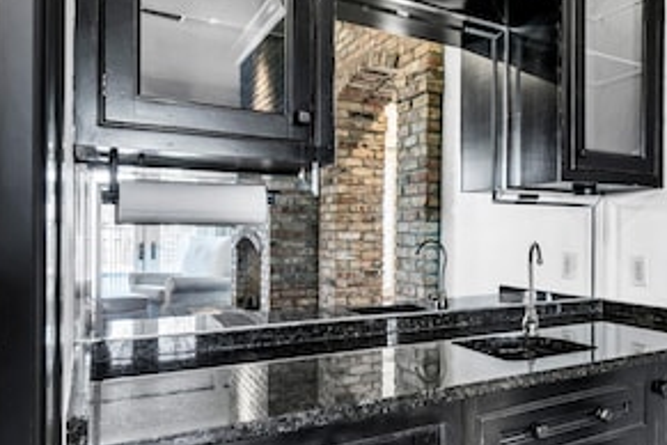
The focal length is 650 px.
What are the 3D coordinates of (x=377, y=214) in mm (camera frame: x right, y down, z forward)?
(161, -25, 2198)

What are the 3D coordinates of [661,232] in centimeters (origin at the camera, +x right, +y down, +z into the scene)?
(124, 3, 224)

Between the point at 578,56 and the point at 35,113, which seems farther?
the point at 578,56

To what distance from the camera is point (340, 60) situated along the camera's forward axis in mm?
2162

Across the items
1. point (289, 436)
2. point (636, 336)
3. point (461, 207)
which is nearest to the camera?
point (289, 436)

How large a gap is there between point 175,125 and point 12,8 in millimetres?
1052

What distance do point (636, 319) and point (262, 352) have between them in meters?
1.40

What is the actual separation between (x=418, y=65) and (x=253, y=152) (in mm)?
987

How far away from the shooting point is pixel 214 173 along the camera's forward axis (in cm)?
175

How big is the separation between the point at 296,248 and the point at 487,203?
0.86 meters

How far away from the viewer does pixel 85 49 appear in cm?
149

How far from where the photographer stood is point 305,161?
65.0 inches

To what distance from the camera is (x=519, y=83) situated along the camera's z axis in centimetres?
228

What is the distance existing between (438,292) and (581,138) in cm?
74

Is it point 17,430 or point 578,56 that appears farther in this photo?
point 578,56

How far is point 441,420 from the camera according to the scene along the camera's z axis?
4.67 feet

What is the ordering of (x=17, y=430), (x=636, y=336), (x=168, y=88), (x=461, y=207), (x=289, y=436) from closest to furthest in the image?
(x=17, y=430), (x=289, y=436), (x=168, y=88), (x=636, y=336), (x=461, y=207)

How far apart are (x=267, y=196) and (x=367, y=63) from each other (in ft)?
2.26

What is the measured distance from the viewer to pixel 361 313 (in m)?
2.07

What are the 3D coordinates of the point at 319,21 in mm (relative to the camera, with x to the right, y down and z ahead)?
(-16, -489, 1664)

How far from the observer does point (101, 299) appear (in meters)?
1.77

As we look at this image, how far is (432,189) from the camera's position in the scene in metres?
2.37

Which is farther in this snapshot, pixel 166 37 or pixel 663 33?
pixel 663 33
